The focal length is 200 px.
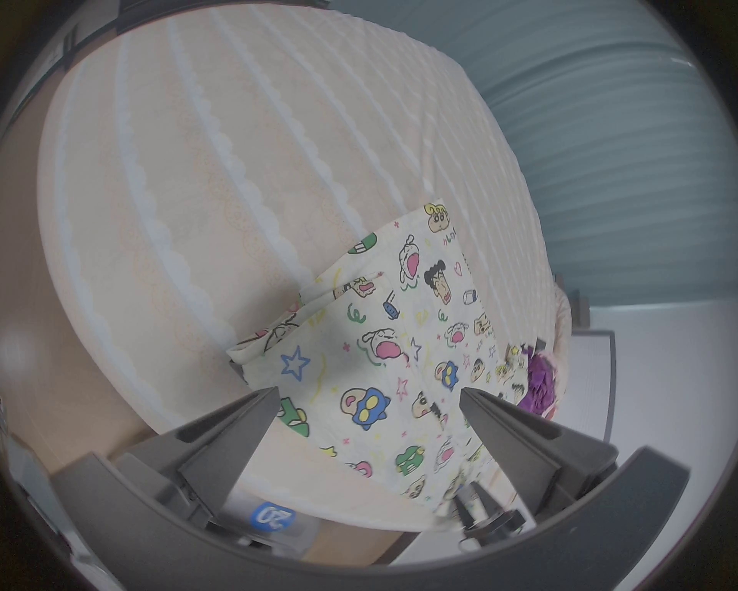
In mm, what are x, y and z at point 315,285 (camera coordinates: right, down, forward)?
(-43, -9, 163)

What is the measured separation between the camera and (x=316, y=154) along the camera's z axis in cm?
17.4

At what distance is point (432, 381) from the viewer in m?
0.239

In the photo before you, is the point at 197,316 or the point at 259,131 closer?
the point at 197,316

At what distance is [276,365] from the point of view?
0.396ft

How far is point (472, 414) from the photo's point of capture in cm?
7.7

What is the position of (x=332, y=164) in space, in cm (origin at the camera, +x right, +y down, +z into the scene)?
(-3.7, -13.7, 18.3)

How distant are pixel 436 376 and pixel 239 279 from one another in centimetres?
24.6

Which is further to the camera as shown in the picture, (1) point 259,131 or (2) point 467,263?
(2) point 467,263

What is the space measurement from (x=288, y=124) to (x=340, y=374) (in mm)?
247

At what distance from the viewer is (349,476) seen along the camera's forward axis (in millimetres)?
165

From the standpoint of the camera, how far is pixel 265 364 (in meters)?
0.116

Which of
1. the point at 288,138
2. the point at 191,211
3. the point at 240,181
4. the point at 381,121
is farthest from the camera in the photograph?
the point at 381,121

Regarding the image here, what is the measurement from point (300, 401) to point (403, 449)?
0.517 ft

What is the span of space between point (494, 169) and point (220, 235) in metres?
0.708

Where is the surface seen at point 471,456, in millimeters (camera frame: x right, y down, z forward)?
(201, 311, 297)

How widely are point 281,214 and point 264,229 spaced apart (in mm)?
20

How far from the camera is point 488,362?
344mm

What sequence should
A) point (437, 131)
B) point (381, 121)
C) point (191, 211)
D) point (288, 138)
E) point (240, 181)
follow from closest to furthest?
point (191, 211) < point (240, 181) < point (288, 138) < point (381, 121) < point (437, 131)

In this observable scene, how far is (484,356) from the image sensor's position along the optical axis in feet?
1.093

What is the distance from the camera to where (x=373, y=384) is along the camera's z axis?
0.594ft

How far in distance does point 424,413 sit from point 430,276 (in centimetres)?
17.6

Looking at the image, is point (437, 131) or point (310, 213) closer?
point (310, 213)
